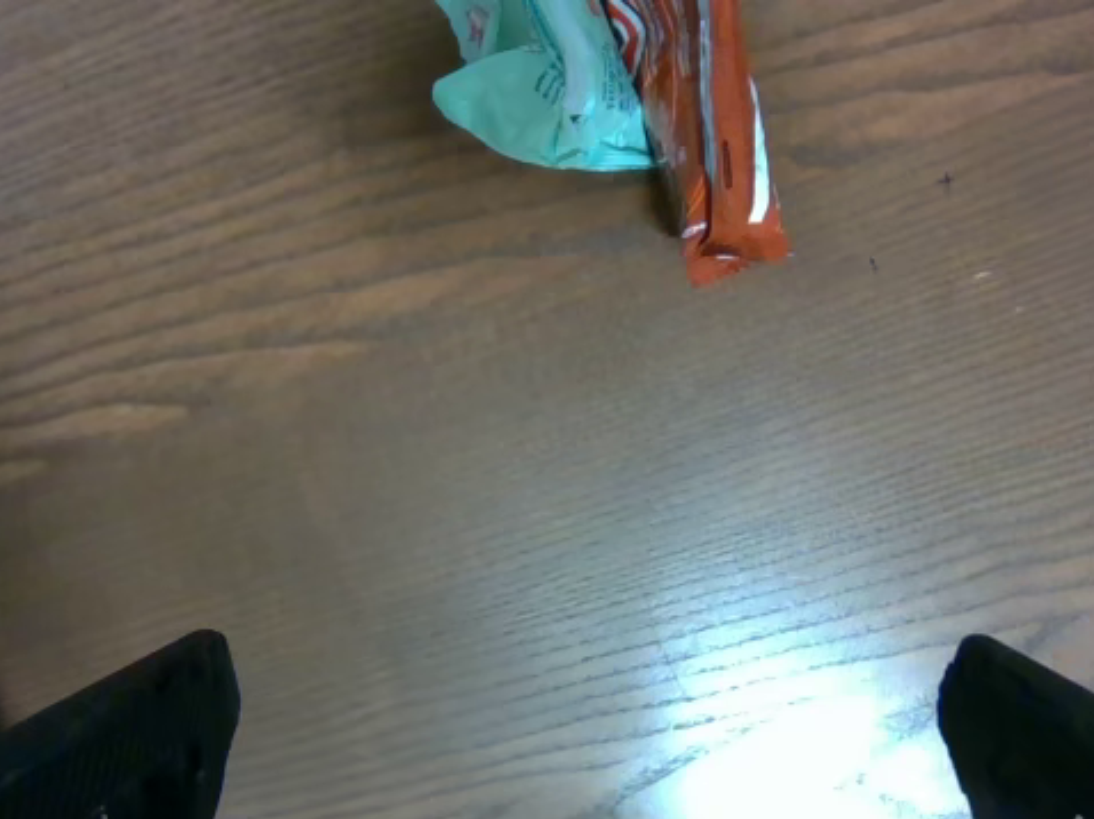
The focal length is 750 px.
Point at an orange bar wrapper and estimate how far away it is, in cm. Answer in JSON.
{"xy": [680, 42], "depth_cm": 23.5}
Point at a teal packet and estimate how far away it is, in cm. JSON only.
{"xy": [538, 94], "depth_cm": 22.4}
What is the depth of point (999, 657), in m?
0.084
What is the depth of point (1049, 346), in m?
0.261
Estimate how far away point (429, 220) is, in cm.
26.9
